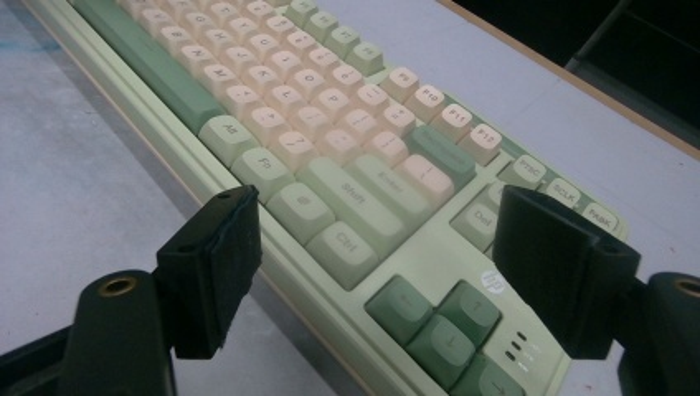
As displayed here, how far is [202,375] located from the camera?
0.385ft

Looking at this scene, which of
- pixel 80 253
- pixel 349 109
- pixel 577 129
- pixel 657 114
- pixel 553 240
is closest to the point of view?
pixel 553 240

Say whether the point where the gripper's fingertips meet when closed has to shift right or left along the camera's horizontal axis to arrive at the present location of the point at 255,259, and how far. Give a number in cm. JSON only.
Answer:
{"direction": "left", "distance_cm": 3.3}

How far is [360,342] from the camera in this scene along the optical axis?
119mm

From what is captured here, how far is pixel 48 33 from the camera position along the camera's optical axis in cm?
20.3

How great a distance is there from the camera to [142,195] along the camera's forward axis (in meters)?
0.153

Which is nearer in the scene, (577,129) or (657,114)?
(577,129)

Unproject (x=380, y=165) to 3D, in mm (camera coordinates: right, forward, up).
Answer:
(14, 161, 14)

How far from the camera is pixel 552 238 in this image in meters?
0.078

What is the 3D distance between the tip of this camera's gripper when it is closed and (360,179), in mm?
45

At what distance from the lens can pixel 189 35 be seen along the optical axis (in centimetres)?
18.7

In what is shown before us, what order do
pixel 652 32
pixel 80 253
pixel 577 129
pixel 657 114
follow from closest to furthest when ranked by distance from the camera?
pixel 80 253 < pixel 577 129 < pixel 652 32 < pixel 657 114

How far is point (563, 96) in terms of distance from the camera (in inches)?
13.53

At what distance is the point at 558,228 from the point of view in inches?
3.03

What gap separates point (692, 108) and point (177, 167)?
1.729 metres

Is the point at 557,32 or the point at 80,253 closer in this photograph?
the point at 80,253

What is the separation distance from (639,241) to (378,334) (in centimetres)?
21.1

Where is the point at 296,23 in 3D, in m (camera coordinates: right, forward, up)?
(-0.034, 0.227, 0.111)

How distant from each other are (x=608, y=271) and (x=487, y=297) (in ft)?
0.249

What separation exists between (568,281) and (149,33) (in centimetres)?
21.5

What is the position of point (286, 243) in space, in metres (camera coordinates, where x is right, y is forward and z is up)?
(-0.023, 0.133, -0.017)

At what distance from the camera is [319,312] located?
12.4cm

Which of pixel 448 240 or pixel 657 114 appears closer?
pixel 448 240

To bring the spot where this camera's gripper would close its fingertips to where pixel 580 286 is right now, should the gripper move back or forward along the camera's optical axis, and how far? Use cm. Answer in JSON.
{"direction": "back", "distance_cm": 4.2}

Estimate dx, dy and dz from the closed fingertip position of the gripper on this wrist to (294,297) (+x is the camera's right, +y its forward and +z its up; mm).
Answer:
(-29, 18, -30)

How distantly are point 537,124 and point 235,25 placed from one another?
9.47 inches

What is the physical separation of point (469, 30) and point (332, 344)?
14.99 inches
